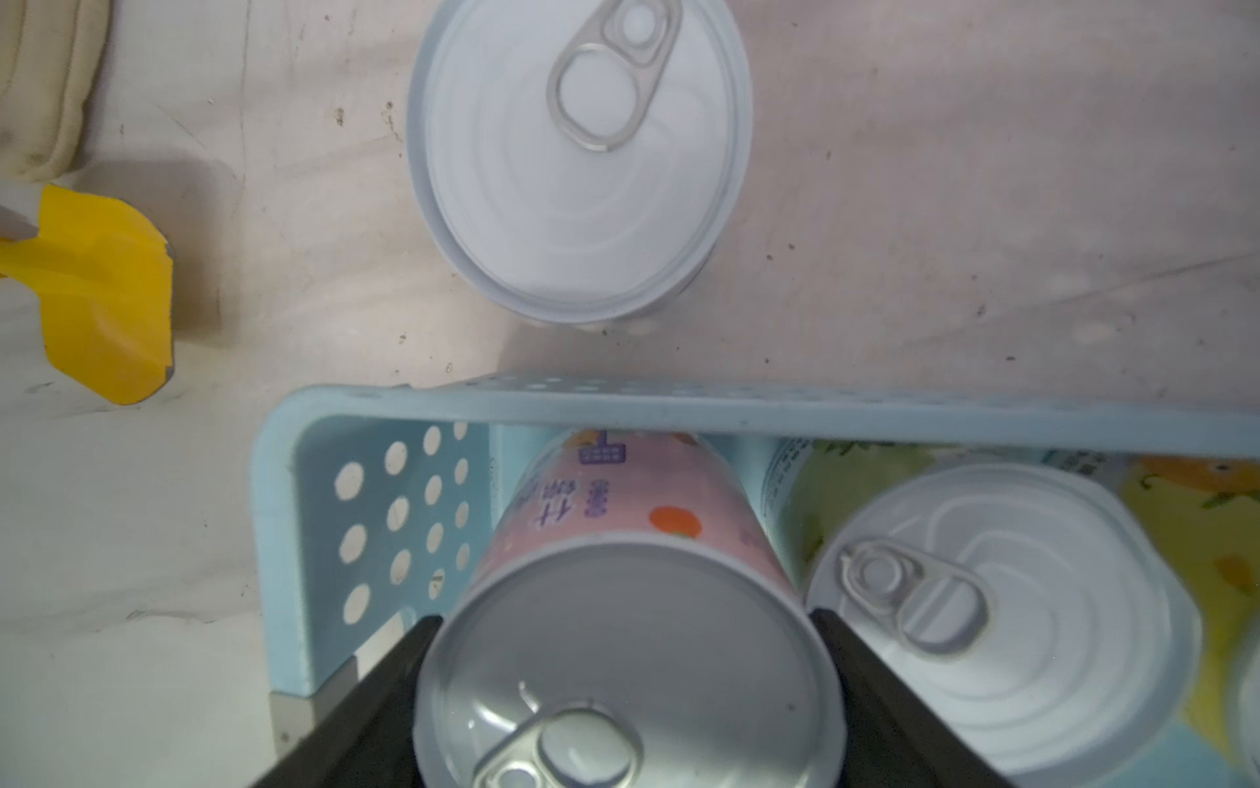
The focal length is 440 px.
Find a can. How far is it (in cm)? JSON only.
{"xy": [636, 551], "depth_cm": 7.1}
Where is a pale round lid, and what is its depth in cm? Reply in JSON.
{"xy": [999, 578], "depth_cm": 9.4}
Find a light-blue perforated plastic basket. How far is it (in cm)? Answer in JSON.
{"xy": [387, 471], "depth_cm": 11.4}
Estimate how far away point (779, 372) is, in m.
0.154
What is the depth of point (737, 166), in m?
0.091
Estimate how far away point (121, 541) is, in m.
0.208
